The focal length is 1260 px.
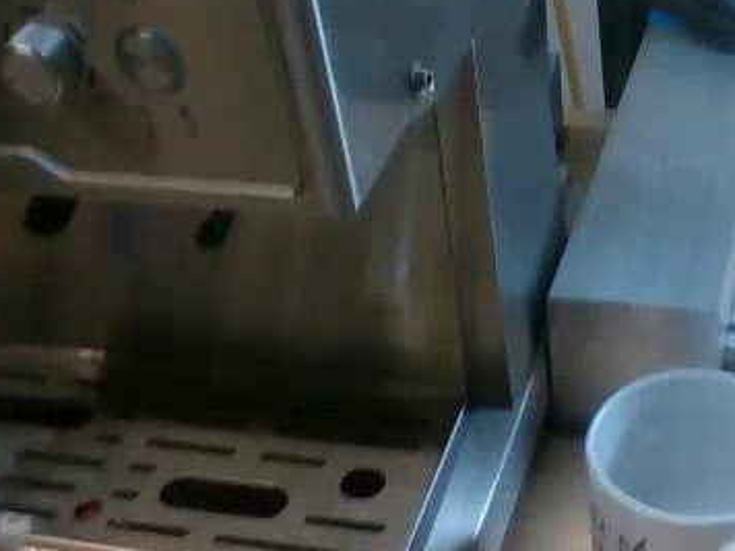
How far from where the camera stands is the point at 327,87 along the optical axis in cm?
34.7

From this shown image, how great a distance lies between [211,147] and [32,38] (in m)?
0.05

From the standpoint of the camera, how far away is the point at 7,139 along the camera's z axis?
392 mm

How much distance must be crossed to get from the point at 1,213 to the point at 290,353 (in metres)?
0.14

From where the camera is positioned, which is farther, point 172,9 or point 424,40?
point 424,40

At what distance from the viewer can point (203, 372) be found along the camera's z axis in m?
0.59

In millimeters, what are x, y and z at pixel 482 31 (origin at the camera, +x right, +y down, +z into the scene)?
(43, -90, 475)

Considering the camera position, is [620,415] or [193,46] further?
[620,415]

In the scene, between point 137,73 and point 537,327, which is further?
point 537,327

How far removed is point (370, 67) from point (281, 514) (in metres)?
0.21

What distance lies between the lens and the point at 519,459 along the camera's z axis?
1.777ft

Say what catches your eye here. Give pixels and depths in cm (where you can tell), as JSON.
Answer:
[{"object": "metal block", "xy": [665, 186], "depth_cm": 61.4}, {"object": "drip tray", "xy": [149, 498], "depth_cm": 52.8}, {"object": "white mug", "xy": [684, 519]}]

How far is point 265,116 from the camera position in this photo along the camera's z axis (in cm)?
35.5

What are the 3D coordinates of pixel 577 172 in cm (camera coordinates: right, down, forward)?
(12.5, -6.2, 75.4)

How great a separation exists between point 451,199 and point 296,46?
165 mm

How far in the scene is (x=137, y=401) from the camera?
0.58 m

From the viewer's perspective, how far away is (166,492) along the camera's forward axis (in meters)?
0.53

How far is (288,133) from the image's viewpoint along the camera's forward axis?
35.6 centimetres
